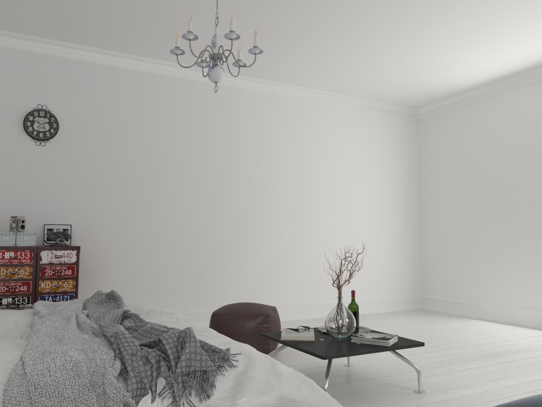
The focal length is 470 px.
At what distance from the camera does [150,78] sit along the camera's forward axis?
533 centimetres

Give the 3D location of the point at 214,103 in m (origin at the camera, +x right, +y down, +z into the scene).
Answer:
(-0.68, -1.21, 5.68)

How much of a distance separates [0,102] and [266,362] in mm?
4099

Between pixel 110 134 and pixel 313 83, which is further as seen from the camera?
pixel 313 83

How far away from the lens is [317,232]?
246 inches

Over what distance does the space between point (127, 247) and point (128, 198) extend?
1.73ft

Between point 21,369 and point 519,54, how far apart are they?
547 centimetres

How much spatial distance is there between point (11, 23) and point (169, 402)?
4230 mm

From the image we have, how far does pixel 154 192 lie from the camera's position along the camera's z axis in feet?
17.2

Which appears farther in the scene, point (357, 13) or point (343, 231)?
point (343, 231)

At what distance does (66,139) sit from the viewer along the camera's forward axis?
4.86 meters

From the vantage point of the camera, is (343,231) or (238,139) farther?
(343,231)

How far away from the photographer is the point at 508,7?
4.10 m

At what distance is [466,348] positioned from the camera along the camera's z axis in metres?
4.34

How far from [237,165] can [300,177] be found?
912mm

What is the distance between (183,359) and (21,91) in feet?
13.4

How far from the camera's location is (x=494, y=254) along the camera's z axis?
598 cm

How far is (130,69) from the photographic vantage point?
5.22 m

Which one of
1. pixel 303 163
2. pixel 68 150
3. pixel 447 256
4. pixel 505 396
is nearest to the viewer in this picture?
pixel 505 396

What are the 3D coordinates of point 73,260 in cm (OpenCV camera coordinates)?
(-191, 56, 455)

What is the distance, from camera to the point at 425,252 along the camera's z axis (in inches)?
275

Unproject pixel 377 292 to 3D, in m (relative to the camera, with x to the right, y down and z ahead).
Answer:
(1.50, 1.26, 6.65)

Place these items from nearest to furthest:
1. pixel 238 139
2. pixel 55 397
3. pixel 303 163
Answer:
pixel 55 397 → pixel 238 139 → pixel 303 163
